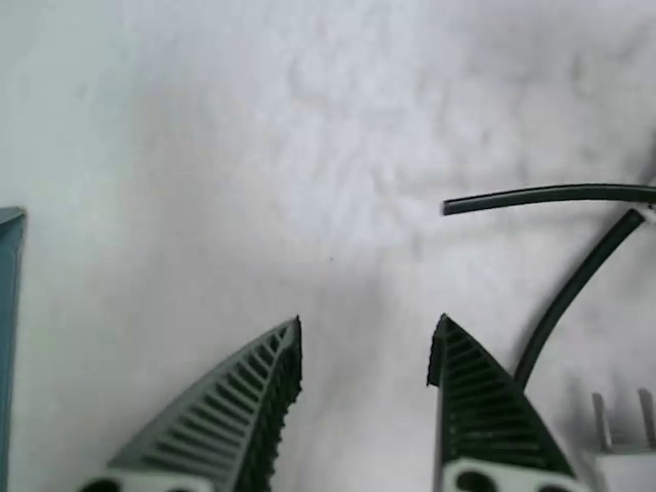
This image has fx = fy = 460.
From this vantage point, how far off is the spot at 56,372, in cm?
Approximately 17.1 cm
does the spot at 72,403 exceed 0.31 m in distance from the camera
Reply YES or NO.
NO
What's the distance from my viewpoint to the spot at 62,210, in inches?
Approximately 7.1 in
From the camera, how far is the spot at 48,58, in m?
Approximately 0.191 m
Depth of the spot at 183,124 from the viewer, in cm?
Approximately 17.4 cm
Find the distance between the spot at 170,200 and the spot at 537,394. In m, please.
Approximately 0.139 m
